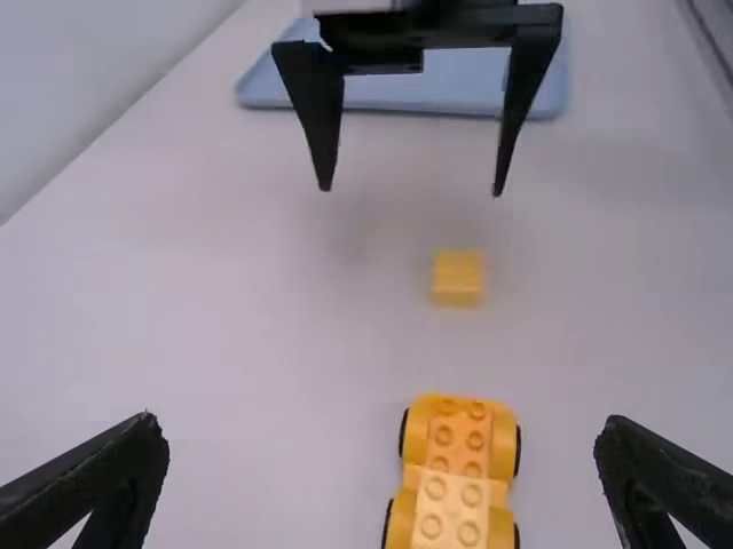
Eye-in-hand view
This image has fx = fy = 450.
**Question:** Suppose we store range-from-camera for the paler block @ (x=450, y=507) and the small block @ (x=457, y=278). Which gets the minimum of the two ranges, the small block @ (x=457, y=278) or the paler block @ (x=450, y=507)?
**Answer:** The paler block.

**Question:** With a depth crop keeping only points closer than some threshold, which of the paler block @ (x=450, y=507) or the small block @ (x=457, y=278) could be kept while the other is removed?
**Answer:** The paler block.

